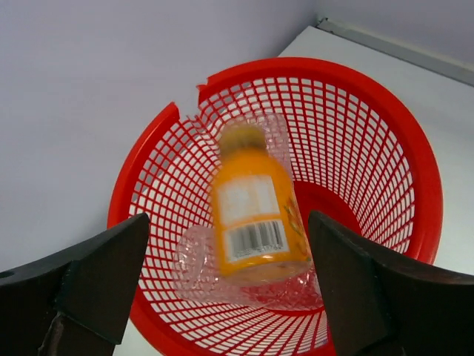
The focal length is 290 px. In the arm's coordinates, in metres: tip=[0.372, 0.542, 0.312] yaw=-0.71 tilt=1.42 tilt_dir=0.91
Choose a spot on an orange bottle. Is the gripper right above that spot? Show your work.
Orange bottle: at (255, 215)
Spot straight below the gripper: (256, 247)
Gap right in the image: about 0.000 m
Gap up in the image: about 0.023 m
Image right, in the arm's axes = (cos(yaw), sin(yaw)) = (cos(-0.71), sin(-0.71)) = (0.758, -0.652)
Image up, in the arm's axes = (-sin(yaw), cos(yaw)) = (0.652, 0.758)
Move = gap right * image right + gap up * image up = 0.000 * (0.758, -0.652) + 0.023 * (0.652, 0.758) = (0.015, 0.017) m
New position = tip + move = (0.372, 0.542) + (0.015, 0.017) = (0.387, 0.559) m
Length of the move = sqrt(0.015^2 + 0.017^2) = 0.023 m
Lined up (within 0.02 m)? 0.023 >= 0.02, so no
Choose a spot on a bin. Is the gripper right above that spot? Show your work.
Bin: at (415, 148)
Spot straight below the gripper: (256, 247)
Gap right in the image: about 0.109 m
Gap up in the image: about 0.053 m
Image right, in the arm's axes = (cos(yaw), sin(yaw)) = (cos(-0.71), sin(-0.71)) = (0.758, -0.652)
Image up, in the arm's axes = (-sin(yaw), cos(yaw)) = (0.652, 0.758)
Move = gap right * image right + gap up * image up = 0.109 * (0.758, -0.652) + 0.053 * (0.652, 0.758) = (0.117, -0.031) m
New position = tip + move = (0.372, 0.542) + (0.117, -0.031) = (0.489, 0.511) m
Length of the move = sqrt(0.117^2 + (-0.031)^2) = 0.121 m
Lined up (within 0.02 m)? 0.121 >= 0.02, so no
